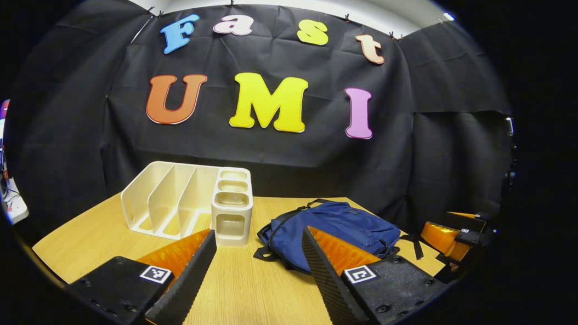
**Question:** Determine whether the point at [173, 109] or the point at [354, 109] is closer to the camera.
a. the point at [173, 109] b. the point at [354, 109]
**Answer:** a

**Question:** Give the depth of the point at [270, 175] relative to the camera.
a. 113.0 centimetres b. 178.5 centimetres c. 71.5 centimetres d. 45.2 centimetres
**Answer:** c

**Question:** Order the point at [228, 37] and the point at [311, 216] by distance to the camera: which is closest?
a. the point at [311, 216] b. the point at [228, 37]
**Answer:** a

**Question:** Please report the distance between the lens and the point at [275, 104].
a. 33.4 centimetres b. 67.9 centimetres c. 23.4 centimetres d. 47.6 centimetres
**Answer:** b

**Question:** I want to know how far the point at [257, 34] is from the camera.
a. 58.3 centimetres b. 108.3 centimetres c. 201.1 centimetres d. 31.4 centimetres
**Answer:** a

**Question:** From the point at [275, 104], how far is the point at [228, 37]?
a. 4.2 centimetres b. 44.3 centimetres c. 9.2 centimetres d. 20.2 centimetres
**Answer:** b

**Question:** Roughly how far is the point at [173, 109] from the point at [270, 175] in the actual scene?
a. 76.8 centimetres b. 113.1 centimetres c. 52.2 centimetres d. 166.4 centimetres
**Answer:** c

